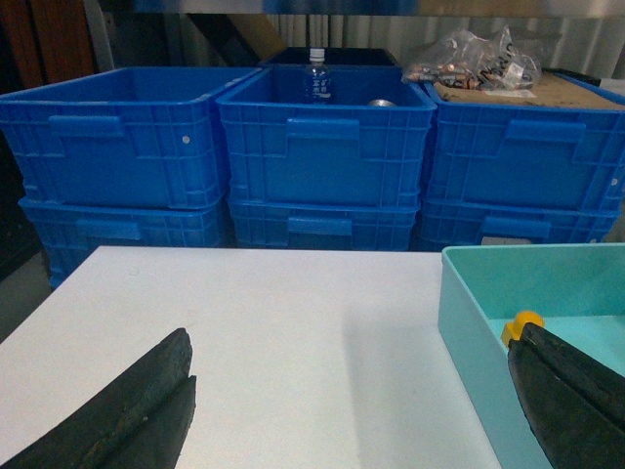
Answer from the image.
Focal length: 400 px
Approach-axis distance from fingertips to the box at pixel (467, 322), please.

20.2 centimeters.

